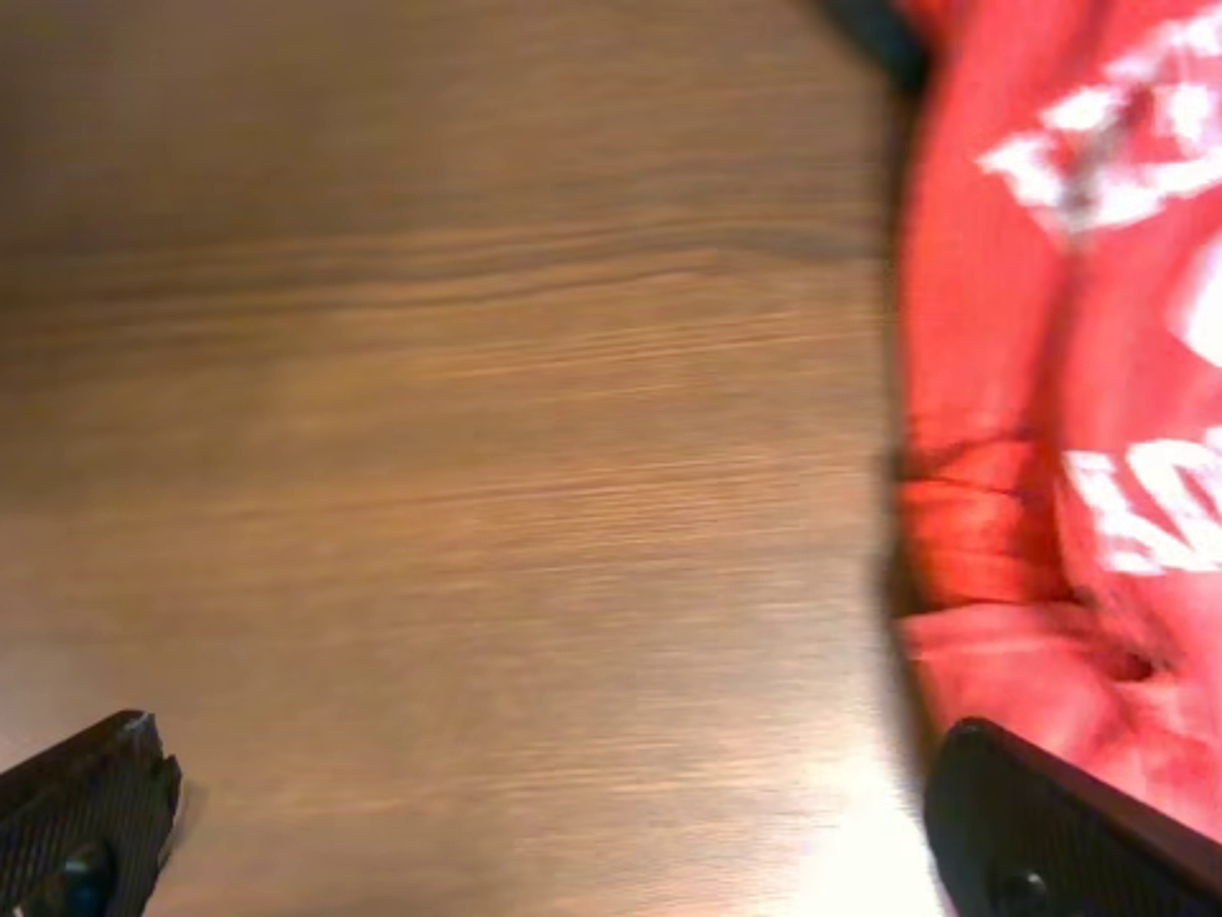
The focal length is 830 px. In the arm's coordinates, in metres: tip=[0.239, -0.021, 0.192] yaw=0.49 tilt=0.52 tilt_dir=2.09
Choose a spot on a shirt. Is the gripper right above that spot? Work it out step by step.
Shirt: pixel (1129, 383)
Spot straight below the gripper: (560, 605)
Offset right in the image ≈ 0.175 m
Offset up in the image ≈ 0.073 m
Image right, in the arm's axes = (cos(yaw), sin(yaw)) = (cos(0.49), sin(0.49)) = (0.882, 0.471)
Image up, in the arm's axes = (-sin(yaw), cos(yaw)) = (-0.471, 0.882)
Move = offset right × image right + offset up × image up = 0.175 × (0.882, 0.471) + 0.073 × (-0.471, 0.882) = (0.120, 0.147) m
Goal = tip + move = (0.239, -0.021) + (0.120, 0.147) = (0.359, 0.126) m
Length of the move = √(0.120² + 0.147²) = 0.190 m
Lined up (within 0.02 m)? 0.190 ≥ 0.02, so no
